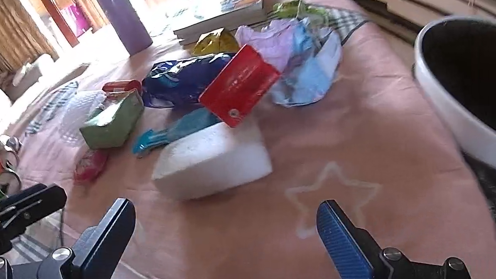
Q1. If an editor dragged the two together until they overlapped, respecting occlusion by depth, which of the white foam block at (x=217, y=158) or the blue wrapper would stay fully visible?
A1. the white foam block

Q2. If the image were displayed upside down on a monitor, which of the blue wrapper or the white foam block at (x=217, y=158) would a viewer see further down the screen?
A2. the blue wrapper

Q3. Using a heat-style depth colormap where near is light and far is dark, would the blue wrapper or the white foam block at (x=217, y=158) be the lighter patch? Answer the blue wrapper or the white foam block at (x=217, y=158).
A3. the white foam block

